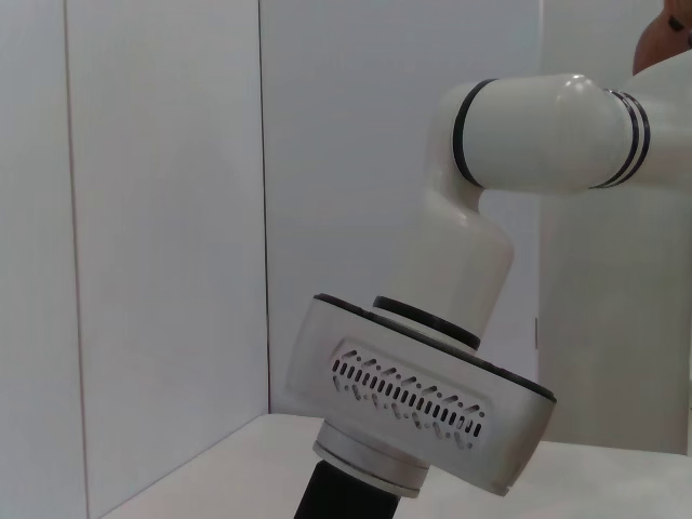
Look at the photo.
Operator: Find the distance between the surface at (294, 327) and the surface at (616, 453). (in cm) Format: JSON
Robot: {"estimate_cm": 46.3}
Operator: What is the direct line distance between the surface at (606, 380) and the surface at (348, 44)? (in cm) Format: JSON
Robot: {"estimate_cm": 130.6}
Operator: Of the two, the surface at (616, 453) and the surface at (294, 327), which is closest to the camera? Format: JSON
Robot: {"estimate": "surface at (616, 453)"}
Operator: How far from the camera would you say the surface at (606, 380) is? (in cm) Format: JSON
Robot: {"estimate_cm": 182.9}
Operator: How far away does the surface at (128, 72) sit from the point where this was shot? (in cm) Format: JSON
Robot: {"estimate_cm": 69.5}
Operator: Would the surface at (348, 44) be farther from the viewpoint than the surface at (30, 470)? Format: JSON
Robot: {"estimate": true}
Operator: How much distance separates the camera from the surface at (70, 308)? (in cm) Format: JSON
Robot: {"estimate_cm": 61.3}
